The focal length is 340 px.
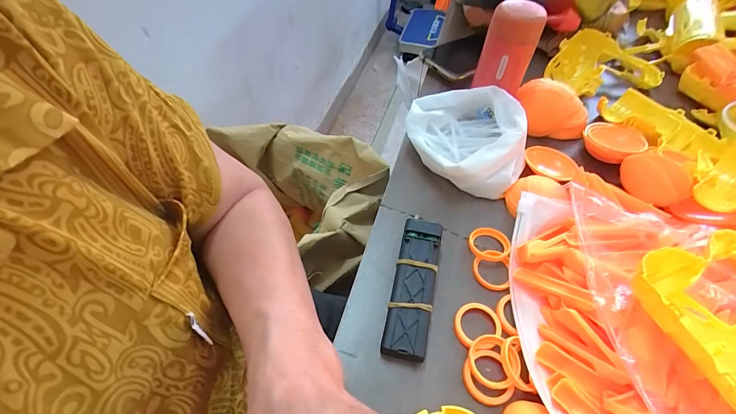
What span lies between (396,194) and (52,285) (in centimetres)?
25.5

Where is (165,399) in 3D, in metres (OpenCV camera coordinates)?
(-0.112, 0.106, 0.188)

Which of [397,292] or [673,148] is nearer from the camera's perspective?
[397,292]

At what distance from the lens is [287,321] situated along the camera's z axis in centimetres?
18.7

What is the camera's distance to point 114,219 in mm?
170

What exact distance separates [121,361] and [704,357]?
305mm

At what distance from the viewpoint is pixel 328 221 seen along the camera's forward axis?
1.687 ft

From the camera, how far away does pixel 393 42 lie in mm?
1826

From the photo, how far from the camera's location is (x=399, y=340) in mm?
239

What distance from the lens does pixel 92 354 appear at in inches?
5.98

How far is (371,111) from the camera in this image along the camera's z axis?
1631 millimetres

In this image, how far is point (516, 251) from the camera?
0.288 meters

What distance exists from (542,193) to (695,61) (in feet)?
1.097

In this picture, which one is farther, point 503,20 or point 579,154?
point 579,154

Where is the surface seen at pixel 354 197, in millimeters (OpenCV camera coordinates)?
(-22, -15, 539)

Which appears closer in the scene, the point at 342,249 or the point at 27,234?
the point at 27,234

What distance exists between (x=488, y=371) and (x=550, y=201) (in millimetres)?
155

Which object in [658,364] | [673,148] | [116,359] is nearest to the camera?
[116,359]

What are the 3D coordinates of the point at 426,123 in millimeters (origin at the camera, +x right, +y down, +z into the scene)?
(62, -90, 366)

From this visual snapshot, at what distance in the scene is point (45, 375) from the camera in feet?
0.461

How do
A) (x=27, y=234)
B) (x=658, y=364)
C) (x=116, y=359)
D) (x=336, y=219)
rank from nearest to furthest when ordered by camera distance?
(x=27, y=234), (x=116, y=359), (x=658, y=364), (x=336, y=219)

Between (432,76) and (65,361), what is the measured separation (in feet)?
1.528

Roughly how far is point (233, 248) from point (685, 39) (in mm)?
620
